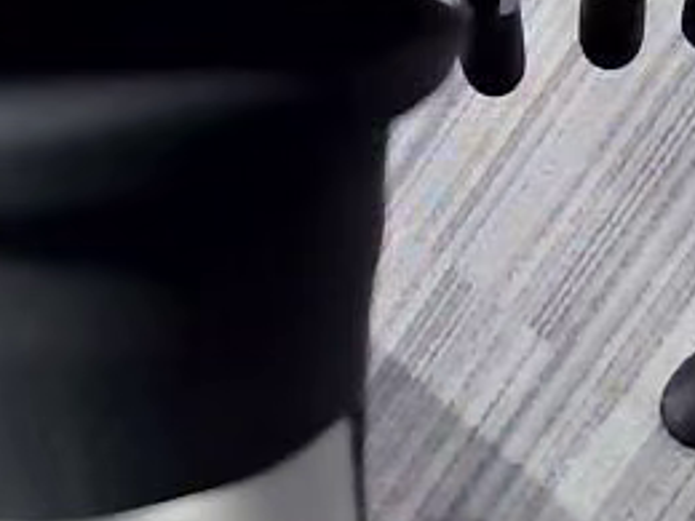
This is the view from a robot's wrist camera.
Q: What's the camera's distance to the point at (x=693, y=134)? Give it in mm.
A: 585 millimetres
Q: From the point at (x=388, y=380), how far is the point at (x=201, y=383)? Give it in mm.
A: 634 millimetres
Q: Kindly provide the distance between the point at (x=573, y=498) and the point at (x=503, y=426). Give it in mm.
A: 77 millimetres
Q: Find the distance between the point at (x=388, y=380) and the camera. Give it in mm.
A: 687 millimetres
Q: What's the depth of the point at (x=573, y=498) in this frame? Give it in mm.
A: 600 millimetres
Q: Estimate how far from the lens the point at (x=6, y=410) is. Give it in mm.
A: 60 millimetres
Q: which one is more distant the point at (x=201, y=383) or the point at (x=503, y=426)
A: The point at (x=503, y=426)
